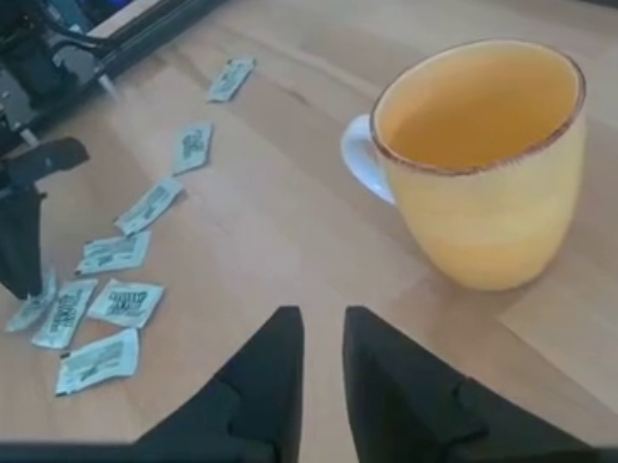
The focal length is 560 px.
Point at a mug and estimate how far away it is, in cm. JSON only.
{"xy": [474, 125], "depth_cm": 27.1}
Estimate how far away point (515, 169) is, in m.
0.209
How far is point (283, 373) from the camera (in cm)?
7.7
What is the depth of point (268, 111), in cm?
48.3
